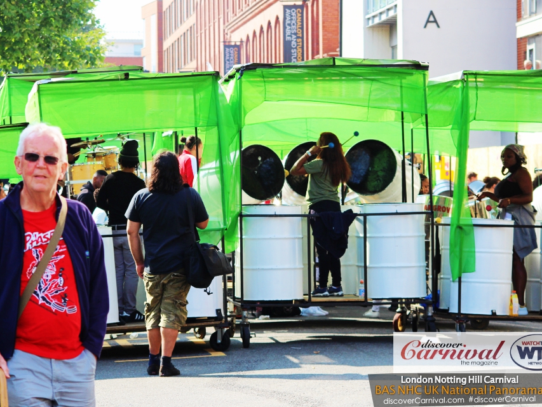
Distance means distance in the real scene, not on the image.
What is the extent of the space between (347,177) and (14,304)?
37.9 feet

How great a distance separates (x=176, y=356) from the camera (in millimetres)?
15552

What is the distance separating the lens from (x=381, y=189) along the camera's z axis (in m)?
18.7

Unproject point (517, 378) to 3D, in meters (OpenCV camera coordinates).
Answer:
(1.96, 1.39, 12.75)

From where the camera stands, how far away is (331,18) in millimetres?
70702

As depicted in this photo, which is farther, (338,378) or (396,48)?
(396,48)

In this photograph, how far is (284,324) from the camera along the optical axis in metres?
20.0

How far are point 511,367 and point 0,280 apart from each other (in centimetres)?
813

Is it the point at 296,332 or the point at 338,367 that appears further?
the point at 296,332

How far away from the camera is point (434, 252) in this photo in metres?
16.6

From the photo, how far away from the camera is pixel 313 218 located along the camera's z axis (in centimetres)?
1662

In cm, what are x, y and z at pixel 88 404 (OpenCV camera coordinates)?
(-77, 84, 670)

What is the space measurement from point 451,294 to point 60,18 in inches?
1351

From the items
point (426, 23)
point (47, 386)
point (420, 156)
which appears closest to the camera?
point (47, 386)

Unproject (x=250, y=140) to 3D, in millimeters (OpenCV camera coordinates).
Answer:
(-296, -891, 22579)

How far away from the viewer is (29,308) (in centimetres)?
639

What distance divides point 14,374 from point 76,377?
330 millimetres

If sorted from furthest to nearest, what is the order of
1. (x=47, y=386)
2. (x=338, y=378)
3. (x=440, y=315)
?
(x=440, y=315) > (x=338, y=378) > (x=47, y=386)

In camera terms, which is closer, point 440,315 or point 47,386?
point 47,386

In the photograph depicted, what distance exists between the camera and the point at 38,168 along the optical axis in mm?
6497

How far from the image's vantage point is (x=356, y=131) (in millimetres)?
21862

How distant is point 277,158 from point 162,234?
464 centimetres

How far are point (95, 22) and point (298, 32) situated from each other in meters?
22.7
